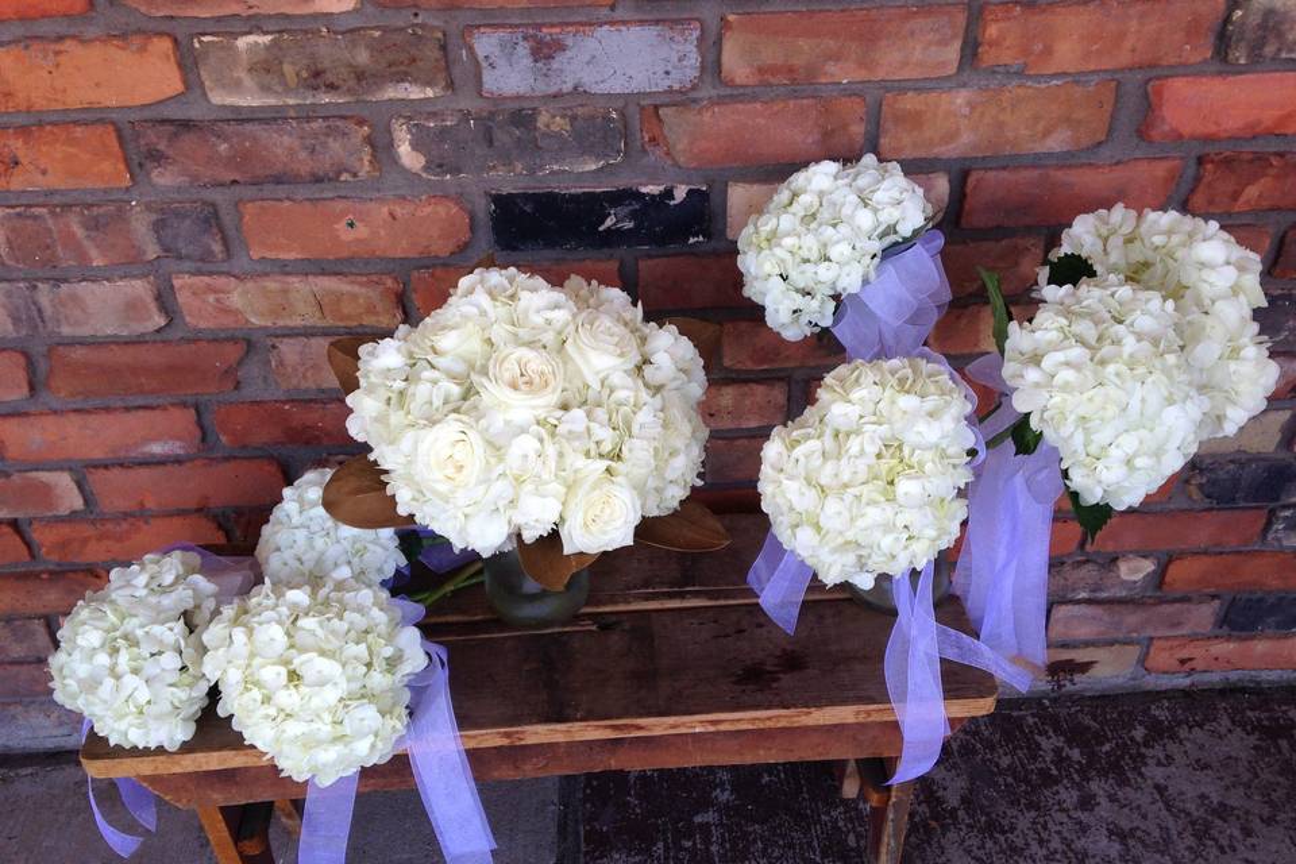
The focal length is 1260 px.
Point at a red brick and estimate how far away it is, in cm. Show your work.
Location: (255, 150)
Edges: (137, 150), (371, 150)
Apparent size = 371 - 137 = 234 px
Physical size ≈ 20.2 cm
Distance = focal length · physical size / apparent size = 1260 · 20.2 / 234 = 108.8 cm
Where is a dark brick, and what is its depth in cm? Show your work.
Location: (323, 66)
Edges: (199, 69), (444, 64)
Apparent size = √((444 - 199)² + (69 - 64)²) = 245 px
Physical size ≈ 20.5 cm
Distance = focal length · physical size / apparent size = 1260 · 20.5 / 245 = 105.4 cm
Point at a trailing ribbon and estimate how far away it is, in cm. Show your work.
Location: (1009, 536)
Edges: (995, 355), (1011, 655)
Apparent size = √((1011 - 995)² + (655 - 355)²) = 300 px
Physical size ≈ 25.0 cm
Distance = focal length · physical size / apparent size = 1260 · 25.0 / 300 = 105.0 cm
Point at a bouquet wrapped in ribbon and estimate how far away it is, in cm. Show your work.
Location: (847, 257)
Edges: (758, 213), (944, 308)
Apparent size = √((944 - 758)² + (308 - 213)²) = 209 px
Physical size ≈ 16.3 cm
Distance = focal length · physical size / apparent size = 1260 · 16.3 / 209 = 98.3 cm
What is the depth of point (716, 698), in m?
1.041
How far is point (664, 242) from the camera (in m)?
1.143
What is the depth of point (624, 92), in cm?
107.2
